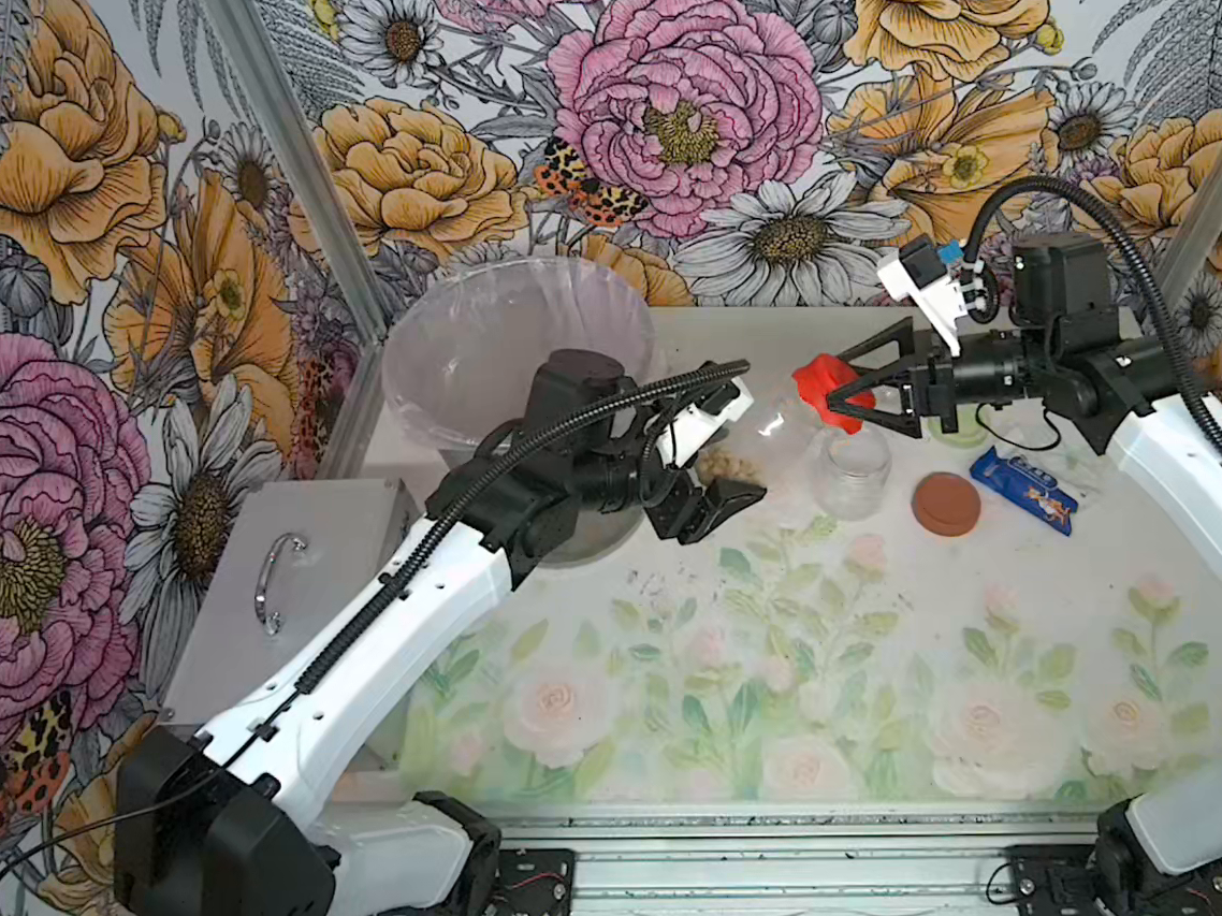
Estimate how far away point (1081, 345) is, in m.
0.60
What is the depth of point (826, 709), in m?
0.87
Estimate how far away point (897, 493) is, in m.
1.02
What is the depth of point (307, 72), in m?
0.97
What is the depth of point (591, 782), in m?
0.82
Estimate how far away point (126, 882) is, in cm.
42.3
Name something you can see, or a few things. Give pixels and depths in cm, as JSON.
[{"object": "silver aluminium case", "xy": [285, 547], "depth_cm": 77.7}]
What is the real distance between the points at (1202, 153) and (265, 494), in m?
1.20
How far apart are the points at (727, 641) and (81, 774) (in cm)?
59.5
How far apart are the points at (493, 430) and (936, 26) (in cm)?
69.6
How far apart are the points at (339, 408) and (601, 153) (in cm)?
53.3
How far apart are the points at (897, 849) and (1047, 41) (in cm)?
89.3
